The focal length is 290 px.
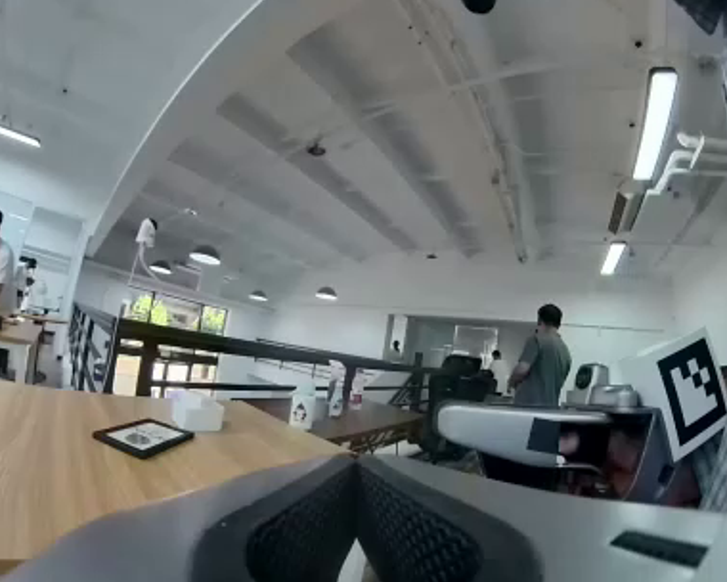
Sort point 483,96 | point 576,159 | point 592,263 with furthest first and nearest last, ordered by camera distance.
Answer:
point 592,263, point 576,159, point 483,96

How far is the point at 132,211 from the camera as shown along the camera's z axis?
5.104 meters

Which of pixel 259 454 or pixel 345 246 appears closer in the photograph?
pixel 259 454

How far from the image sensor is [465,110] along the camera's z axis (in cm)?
248.9

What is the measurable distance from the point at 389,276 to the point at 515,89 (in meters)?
4.594

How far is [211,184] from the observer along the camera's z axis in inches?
179.19

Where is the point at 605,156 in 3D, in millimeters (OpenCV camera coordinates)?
(2703, -1560, 2565)

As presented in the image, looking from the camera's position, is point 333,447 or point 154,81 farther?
point 154,81

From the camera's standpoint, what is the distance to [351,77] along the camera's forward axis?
256.0 cm

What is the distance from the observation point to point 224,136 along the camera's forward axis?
11.709 ft

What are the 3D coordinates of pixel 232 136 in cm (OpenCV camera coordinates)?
(-178.9, -215.5, 356.6)

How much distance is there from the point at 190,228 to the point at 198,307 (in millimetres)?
1749

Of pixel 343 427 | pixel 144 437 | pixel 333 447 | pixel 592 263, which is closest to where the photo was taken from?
pixel 144 437

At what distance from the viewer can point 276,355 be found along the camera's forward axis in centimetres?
156.5

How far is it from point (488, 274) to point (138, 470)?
6.127 meters

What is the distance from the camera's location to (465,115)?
2.566m

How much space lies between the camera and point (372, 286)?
650.1 centimetres

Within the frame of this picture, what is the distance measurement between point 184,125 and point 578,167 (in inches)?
154.75

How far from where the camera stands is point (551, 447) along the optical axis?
0.136m

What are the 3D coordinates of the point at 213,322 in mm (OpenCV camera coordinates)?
(-3256, 655, 5798)

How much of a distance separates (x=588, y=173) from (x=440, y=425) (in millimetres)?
4154

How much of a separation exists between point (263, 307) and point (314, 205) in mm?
2724

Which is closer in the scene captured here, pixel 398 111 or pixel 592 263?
pixel 398 111
